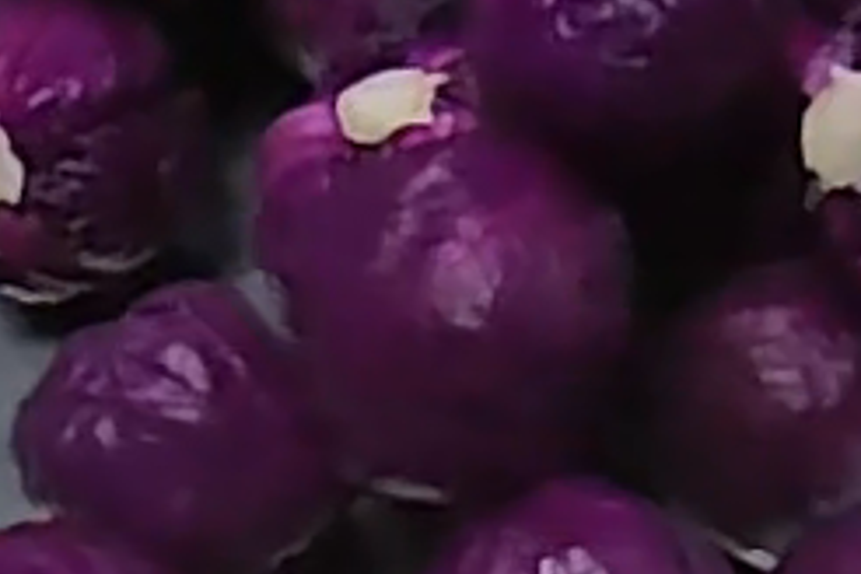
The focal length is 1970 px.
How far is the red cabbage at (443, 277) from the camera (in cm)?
59.8
